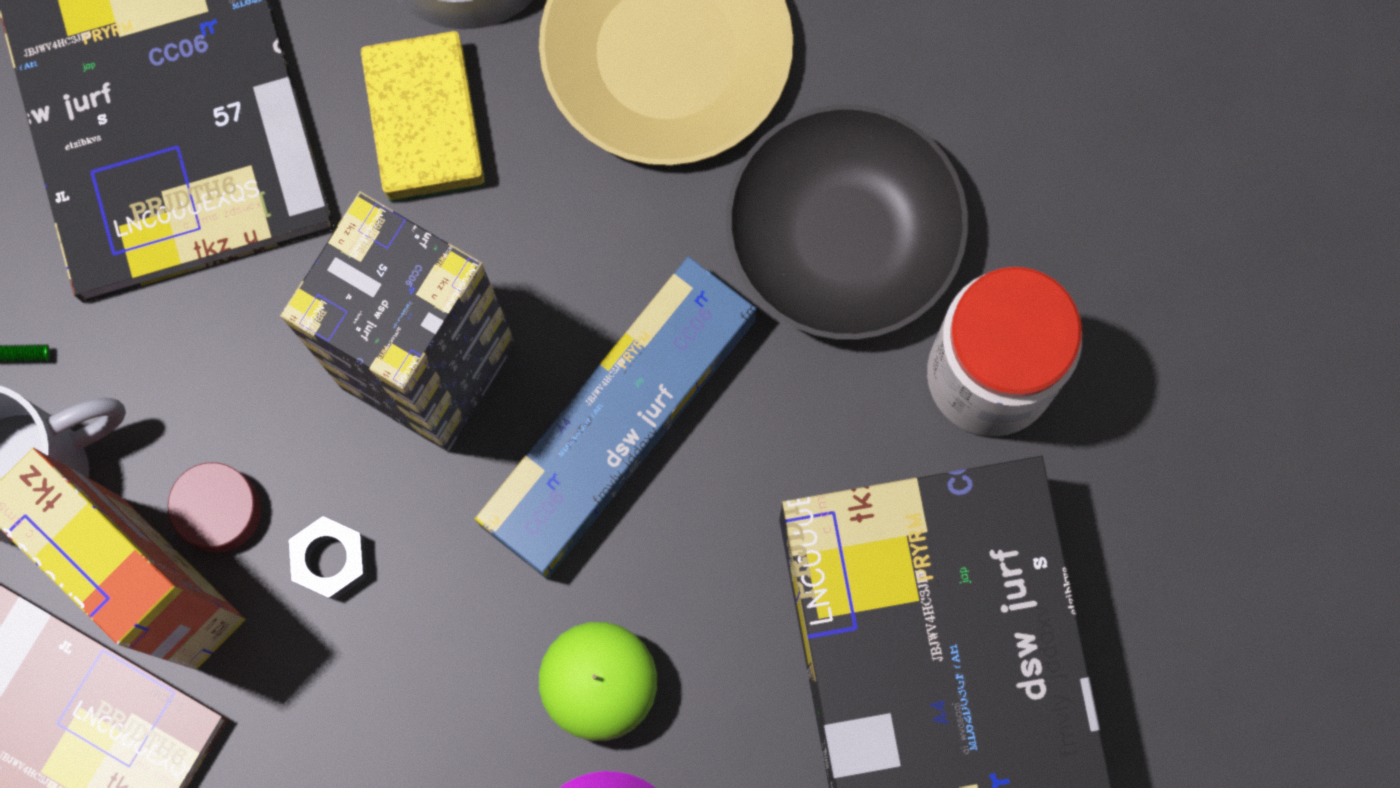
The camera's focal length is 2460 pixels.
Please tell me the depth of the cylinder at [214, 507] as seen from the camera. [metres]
1.36m.
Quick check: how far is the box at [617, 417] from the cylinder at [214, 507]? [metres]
0.23m.
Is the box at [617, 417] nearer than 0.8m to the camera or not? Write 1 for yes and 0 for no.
0
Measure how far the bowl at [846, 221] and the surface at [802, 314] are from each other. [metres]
0.06m.
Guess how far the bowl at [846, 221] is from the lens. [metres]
1.40m.
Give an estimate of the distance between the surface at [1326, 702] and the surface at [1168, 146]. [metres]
0.33m.
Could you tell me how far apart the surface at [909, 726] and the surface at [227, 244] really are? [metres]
0.47m.
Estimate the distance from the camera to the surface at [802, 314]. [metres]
1.38m.
